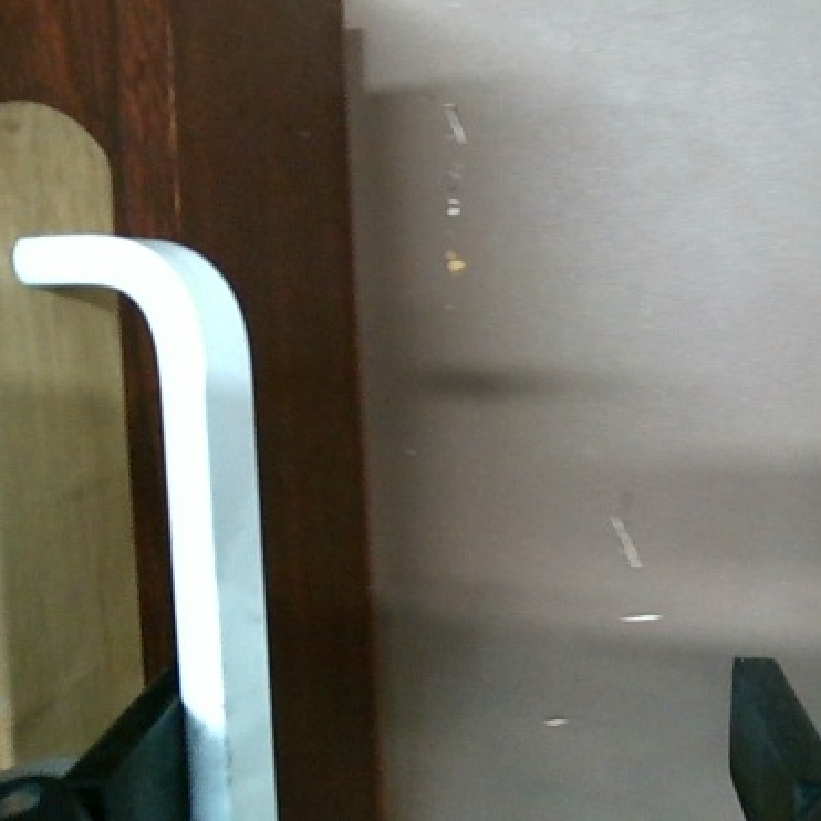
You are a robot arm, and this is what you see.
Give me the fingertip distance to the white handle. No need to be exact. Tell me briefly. The white handle sits 90 millimeters from the gripper's fingertips.
